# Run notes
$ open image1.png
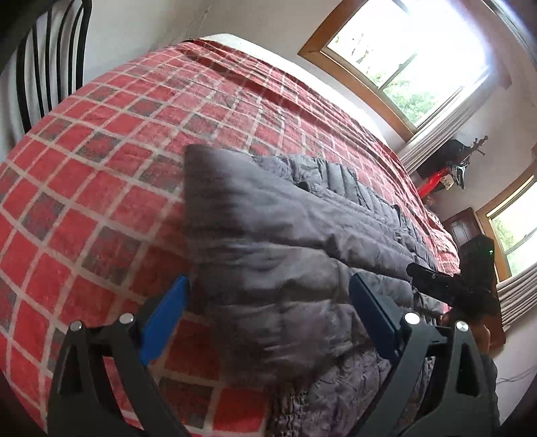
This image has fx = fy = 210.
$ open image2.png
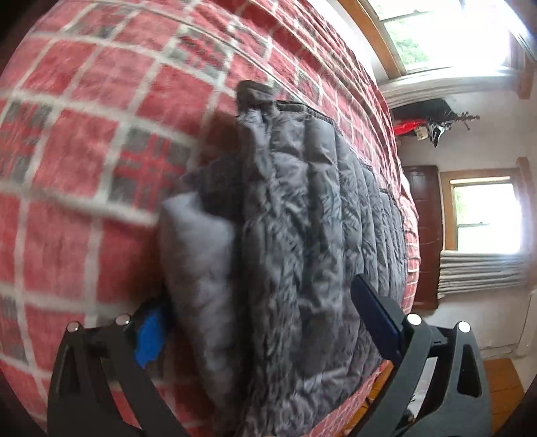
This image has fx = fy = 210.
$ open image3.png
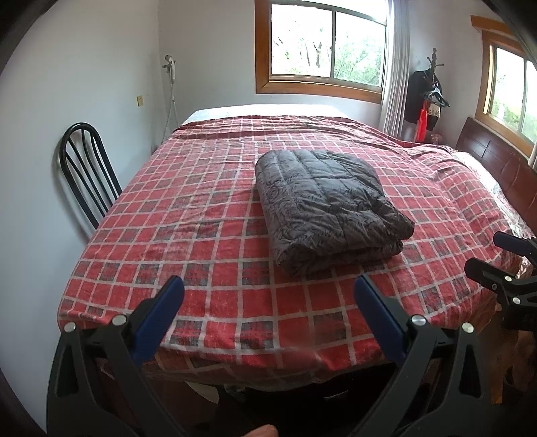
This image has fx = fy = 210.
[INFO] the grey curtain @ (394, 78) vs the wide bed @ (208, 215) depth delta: 107.3cm
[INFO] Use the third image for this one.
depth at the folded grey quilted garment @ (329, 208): 27.8cm
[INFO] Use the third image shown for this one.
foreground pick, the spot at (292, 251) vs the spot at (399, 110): the spot at (292, 251)
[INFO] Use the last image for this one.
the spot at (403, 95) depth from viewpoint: 160.3cm
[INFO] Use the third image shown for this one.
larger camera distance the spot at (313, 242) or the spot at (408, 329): the spot at (313, 242)
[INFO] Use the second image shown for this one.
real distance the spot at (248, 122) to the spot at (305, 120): 4.6cm
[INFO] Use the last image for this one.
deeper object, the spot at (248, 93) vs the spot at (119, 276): the spot at (248, 93)
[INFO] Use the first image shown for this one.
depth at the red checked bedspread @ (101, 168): 15.3cm
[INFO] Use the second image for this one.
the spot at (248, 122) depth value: 9.9cm
